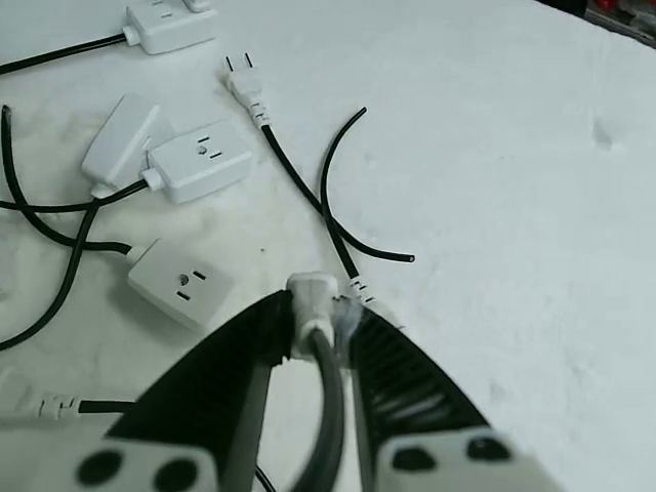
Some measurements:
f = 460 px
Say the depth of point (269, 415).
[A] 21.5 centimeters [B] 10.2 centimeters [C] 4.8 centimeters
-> [A]
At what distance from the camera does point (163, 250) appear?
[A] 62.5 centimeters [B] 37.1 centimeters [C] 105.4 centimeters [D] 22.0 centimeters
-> [D]
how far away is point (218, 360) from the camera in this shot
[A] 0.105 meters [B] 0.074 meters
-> [A]
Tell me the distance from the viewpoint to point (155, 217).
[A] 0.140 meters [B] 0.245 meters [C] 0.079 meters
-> [B]
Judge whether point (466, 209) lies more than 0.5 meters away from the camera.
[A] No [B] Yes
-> [A]
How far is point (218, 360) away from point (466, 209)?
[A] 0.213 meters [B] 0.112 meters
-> [A]
